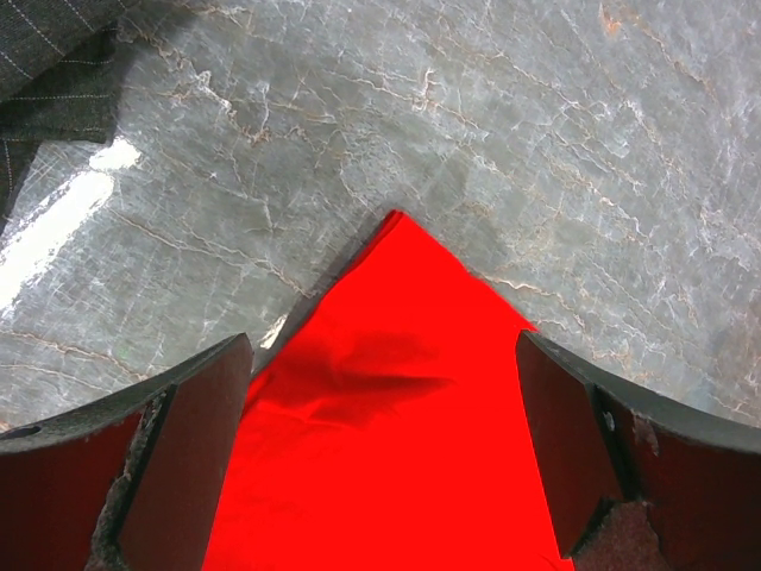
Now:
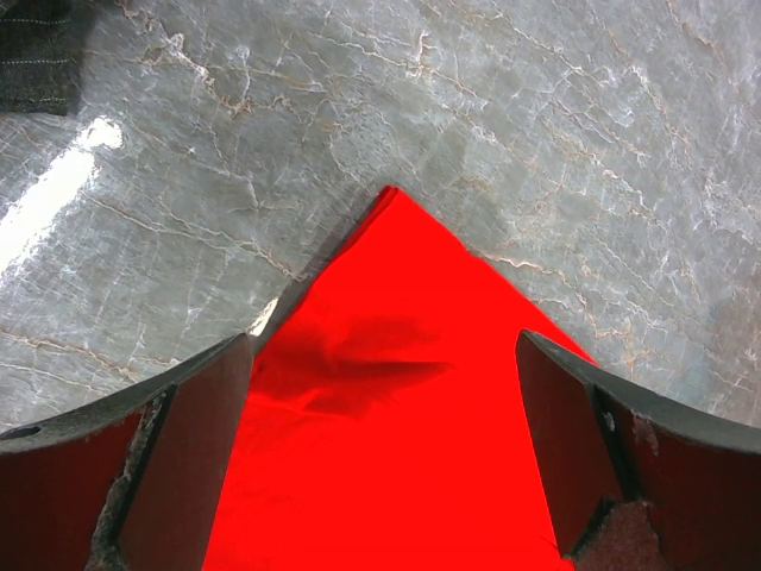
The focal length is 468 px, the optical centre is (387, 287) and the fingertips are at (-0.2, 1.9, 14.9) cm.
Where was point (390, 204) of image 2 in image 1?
[395, 227]
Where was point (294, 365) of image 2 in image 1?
[301, 377]
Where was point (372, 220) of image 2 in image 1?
[378, 242]
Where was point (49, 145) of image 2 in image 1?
[86, 169]
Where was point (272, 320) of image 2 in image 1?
[282, 334]
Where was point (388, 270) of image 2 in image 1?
[392, 289]
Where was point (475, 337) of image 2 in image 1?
[474, 354]
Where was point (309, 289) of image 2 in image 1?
[318, 305]
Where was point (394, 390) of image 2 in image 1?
[396, 403]
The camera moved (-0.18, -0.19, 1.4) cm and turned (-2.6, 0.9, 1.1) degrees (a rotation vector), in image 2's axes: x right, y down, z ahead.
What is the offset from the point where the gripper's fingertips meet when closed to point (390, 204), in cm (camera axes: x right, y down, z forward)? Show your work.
Same point in image 1: (395, 227)
Lens distortion: small
With the camera's turn undone = (395, 227) rotated by (2.6, -0.9, -1.1) degrees = (386, 205)
Shift in x = 386 - 390 = -4 px, too small to triangulate
Depth by eye ≈ 22.4 cm
Right of the camera = (x - centre x) × depth / focal length = (390 - 387) × 22.4 / 468 = 0.1 cm
Down from the camera = (y - centre y) × depth / focal length = (204 - 287) × 22.4 / 468 = -4.0 cm
Offset = (right, down, depth) - fingertips = (0.1, -4.0, 22.4) - (-0.2, 1.9, 14.9) = (0.3, -5.9, 7.5) cm
Between the fingers? no
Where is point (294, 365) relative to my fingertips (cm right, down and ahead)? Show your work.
Same point in image 1: (301, 377)
Lens distortion: small
With the camera's turn undone = (301, 377) rotated by (2.6, -0.9, -1.1) degrees = (296, 357)
Shift in y = 357 - 365 = -8 px, too small to triangulate
Depth by eye ≈ 22.3 cm
Right of the camera = (x - centre x) × depth / focal length = (294 - 387) × 22.3 / 468 = -4.4 cm
Down from the camera = (y - centre y) × depth / focal length = (365 - 287) × 22.3 / 468 = 3.7 cm
Offset = (right, down, depth) - fingertips = (-4.4, 3.7, 22.3) - (-0.2, 1.9, 14.9) = (-4.2, 1.8, 7.4) cm
Between the fingers? no
